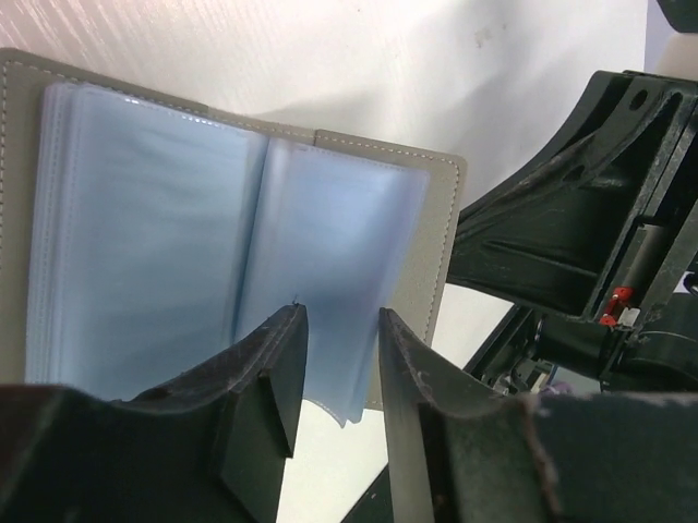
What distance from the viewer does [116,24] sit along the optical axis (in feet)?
0.397

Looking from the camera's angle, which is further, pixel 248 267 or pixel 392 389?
pixel 248 267

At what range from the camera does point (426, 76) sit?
0.210 metres

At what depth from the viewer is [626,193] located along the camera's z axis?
15.5 cm

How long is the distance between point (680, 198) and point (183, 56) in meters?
0.180

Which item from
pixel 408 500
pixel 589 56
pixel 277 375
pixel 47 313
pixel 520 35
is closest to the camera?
pixel 408 500

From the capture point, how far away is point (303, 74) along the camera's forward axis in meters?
0.165

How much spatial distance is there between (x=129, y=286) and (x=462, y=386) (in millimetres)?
97

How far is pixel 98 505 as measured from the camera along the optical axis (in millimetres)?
35

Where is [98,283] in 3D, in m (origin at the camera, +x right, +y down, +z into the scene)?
(-0.069, 0.005, 0.117)

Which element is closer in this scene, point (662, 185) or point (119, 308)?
point (119, 308)

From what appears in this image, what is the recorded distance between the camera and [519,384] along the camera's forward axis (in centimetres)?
36.5

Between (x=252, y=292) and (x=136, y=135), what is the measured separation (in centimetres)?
6.0

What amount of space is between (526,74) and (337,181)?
206 millimetres

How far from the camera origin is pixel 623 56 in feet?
1.238

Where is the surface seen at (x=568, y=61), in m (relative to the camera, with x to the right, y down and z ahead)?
(0.161, -0.150, 0.309)

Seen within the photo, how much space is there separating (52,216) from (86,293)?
0.022 m

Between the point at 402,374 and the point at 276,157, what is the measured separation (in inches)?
3.16

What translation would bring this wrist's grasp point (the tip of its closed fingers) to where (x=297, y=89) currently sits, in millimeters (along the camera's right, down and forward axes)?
(-16, -84, 15)

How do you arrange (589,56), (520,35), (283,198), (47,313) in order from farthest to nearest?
(589,56)
(520,35)
(283,198)
(47,313)

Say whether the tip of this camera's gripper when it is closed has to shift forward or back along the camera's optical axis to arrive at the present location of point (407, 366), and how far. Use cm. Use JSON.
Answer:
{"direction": "back", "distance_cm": 6.0}

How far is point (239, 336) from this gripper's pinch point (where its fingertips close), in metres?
0.037

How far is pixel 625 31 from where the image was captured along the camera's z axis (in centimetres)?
36.6

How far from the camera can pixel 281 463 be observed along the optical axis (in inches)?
3.96

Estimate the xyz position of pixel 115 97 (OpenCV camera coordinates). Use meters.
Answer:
(-0.062, -0.044, 0.111)

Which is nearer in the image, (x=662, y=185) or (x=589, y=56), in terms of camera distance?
(x=662, y=185)

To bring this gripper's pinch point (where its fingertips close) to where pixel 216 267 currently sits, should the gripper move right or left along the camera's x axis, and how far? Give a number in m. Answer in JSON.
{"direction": "left", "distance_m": 0.039}
